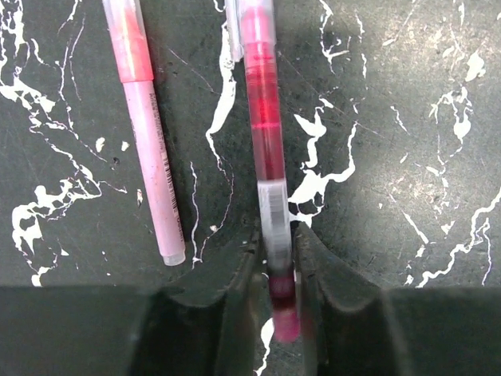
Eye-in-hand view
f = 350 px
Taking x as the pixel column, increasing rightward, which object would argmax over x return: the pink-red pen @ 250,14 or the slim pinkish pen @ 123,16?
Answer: The pink-red pen
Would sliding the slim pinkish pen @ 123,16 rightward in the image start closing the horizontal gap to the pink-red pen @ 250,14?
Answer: Yes
